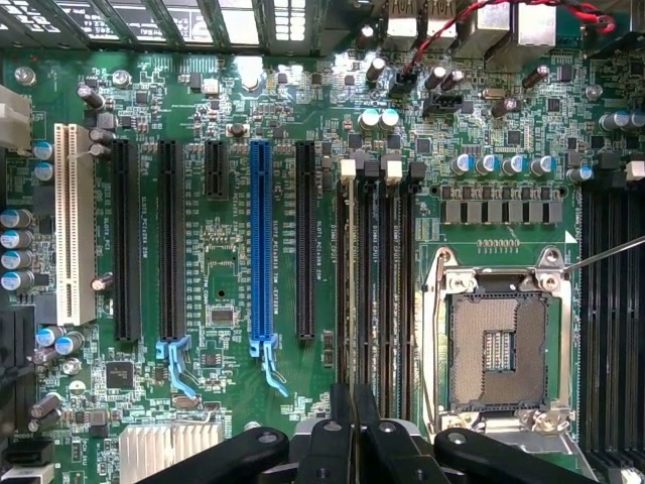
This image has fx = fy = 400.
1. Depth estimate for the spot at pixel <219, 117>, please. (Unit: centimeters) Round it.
Approximately 19 cm.
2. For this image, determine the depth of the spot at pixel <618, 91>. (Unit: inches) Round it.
Approximately 8 in.
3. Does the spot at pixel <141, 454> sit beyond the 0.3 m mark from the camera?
No.
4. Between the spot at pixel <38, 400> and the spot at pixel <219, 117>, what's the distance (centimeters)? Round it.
Approximately 16 cm.
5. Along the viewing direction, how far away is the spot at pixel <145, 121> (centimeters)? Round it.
Approximately 18 cm.
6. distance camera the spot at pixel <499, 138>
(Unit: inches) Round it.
Approximately 8 in.
